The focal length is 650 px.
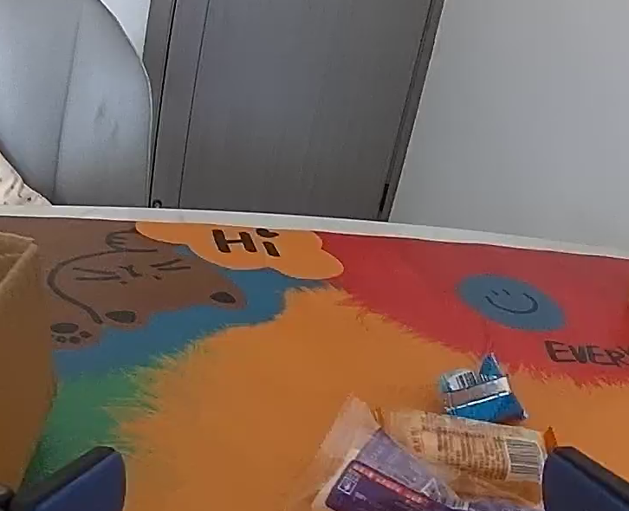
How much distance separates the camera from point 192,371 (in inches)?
12.99

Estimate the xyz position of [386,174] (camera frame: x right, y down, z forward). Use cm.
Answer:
(22.7, -25.7, 202.0)

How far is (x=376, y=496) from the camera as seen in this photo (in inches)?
9.25

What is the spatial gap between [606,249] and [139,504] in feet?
1.838

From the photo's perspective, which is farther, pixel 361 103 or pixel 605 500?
pixel 361 103

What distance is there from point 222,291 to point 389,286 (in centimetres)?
12.4

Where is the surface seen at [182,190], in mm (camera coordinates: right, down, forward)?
(-389, -195, 1875)

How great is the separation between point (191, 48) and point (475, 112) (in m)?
0.778

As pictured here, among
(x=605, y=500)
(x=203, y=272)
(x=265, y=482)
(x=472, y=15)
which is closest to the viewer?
(x=605, y=500)

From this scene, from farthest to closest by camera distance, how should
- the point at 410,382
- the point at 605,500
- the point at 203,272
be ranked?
the point at 203,272, the point at 410,382, the point at 605,500

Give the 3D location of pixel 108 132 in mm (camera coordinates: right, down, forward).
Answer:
(-279, -169, 837)

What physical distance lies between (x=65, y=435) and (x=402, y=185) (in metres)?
1.796

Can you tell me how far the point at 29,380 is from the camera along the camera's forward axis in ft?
0.720

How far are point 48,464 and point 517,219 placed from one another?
1.292 m

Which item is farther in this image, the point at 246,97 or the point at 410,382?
the point at 246,97

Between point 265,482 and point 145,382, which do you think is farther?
point 145,382

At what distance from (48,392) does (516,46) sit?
4.652 ft

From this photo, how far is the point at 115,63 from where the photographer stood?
822 millimetres

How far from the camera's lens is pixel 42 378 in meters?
0.237

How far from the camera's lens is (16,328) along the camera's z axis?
0.677 feet

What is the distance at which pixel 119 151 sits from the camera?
84.5 cm

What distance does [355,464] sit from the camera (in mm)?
245

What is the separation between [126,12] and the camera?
160.2cm
